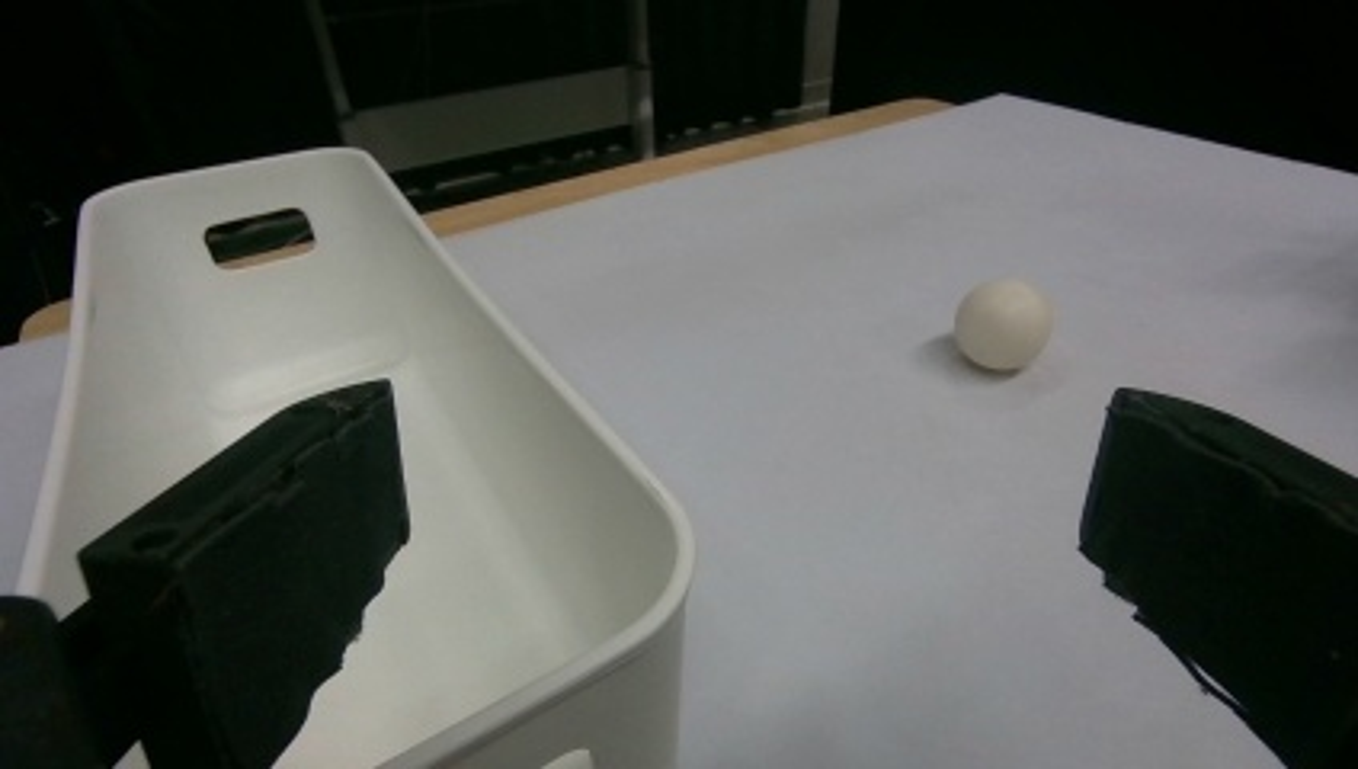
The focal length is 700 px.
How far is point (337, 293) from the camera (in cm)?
31.6
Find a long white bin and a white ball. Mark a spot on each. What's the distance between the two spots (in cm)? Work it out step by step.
Long white bin: at (510, 671), depth ≈ 20.0 cm
White ball: at (1000, 325), depth ≈ 29.3 cm
Gap across the image ≈ 21.4 cm
Depth gap = 29.3 − 20.0 = 9.3 cm
Total distance = √(gap across the image² + depth gap²) = √(21.4² + 9.3²) = 23.3 cm
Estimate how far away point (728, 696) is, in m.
0.192
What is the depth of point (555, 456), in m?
0.169
